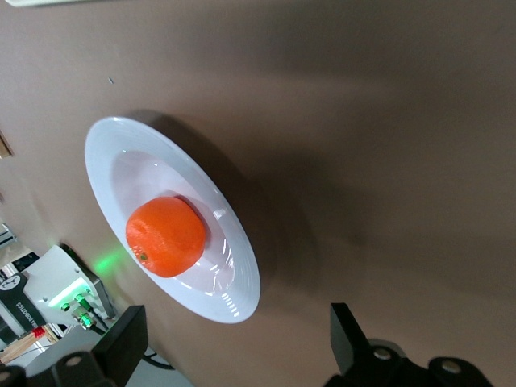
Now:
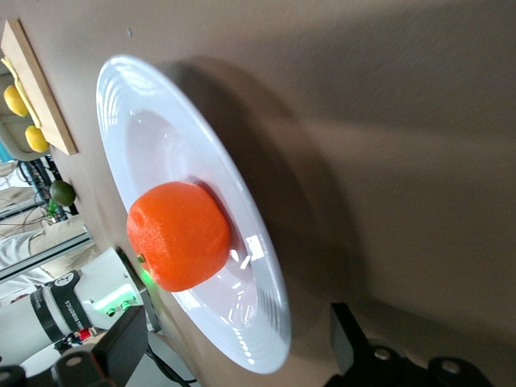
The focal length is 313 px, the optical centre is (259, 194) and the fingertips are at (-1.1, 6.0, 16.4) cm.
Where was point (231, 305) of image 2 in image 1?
[210, 281]
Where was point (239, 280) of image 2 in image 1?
[215, 264]
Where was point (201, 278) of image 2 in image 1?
[188, 266]
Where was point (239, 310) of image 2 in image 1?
[216, 284]
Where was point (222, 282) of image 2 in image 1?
[201, 267]
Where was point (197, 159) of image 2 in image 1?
[175, 178]
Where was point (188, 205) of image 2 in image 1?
[176, 215]
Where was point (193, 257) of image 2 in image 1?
[184, 252]
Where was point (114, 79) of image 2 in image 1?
[105, 133]
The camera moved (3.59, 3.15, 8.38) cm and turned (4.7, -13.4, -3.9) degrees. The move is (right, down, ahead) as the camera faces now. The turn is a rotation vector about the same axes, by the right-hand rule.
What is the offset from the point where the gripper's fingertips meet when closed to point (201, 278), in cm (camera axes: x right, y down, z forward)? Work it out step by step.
In image 1: (188, 266)
Lens distortion: small
With the camera's turn undone = (188, 266) rotated by (-4.7, 13.4, 3.9) degrees = (256, 289)
Parallax in x = 256 - 201 = 55 px
Pixels from centre = 256 - 259 = -3 px
Depth = (focal length * move right - pixels from centre * move ahead) / parallax = (313 * 3.59 - (-3) * 8.38) / 55 = (1123.67 - (-25.14)) / 55 = 1148.81 / 55 = 20.9 cm
Right of the camera = (x - centre x) * depth / focal length = (201 - 259) * 20.9 / 313 = -3.9 cm
Down from the camera = (y - centre y) * depth / focal length = (278 - 194) * 20.9 / 313 = 5.6 cm
Offset = (right, down, depth) - fingertips = (-3.9, 5.6, 20.9) - (-1.1, 6.0, 16.4) = (-2.8, -0.4, 4.5) cm
Between the fingers? no
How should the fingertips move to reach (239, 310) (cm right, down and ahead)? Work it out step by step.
In image 1: (216, 284)
Lens distortion: small
With the camera's turn undone = (216, 284) rotated by (-4.7, 13.4, 3.9) degrees = (282, 311)
Parallax in x = 282 - 239 = 43 px
Pixels from centre = 282 - 259 = 23 px
Depth = (focal length * move right - pixels from centre * move ahead) / parallax = (313 * 3.59 - 23 * 8.38) / 43 = (1123.67 - 192.74) / 43 = 930.93 / 43 = 21.6 cm
Right of the camera = (x - centre x) * depth / focal length = (239 - 259) * 21.6 / 313 = -1.4 cm
Down from the camera = (y - centre y) * depth / focal length = (310 - 194) * 21.6 / 313 = 8.0 cm
Offset = (right, down, depth) - fingertips = (-1.4, 8.0, 21.6) - (-1.1, 6.0, 16.4) = (-0.3, 2.0, 5.2) cm
Between the fingers? no
